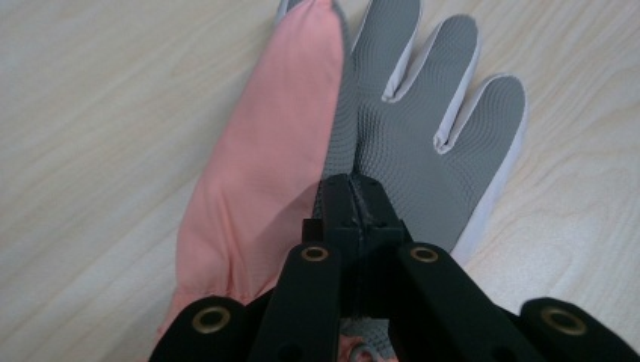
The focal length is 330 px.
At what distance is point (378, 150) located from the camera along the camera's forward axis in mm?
112

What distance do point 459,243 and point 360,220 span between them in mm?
53

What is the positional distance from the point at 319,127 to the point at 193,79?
9.0cm

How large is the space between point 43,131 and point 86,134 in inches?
0.80

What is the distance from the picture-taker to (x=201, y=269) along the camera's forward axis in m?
0.113

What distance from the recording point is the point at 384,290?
3.13 inches

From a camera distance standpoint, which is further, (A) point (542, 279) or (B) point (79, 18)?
(B) point (79, 18)

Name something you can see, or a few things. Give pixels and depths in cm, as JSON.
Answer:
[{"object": "glove", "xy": [393, 142], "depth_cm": 11.7}]

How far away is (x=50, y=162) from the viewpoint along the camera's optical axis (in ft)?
0.481

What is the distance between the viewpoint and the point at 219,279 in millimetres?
111

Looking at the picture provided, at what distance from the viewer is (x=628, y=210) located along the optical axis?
5.90 inches

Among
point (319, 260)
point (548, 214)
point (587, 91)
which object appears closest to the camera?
point (319, 260)

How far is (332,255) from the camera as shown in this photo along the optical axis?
70 mm

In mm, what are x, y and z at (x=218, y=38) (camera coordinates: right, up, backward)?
(-54, 75, -172)

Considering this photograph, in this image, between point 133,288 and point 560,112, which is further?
point 560,112

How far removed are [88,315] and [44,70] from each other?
12.2 cm

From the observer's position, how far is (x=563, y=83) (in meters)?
0.171

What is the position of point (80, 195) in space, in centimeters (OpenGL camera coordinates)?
(-10.5, -0.6, -14.2)
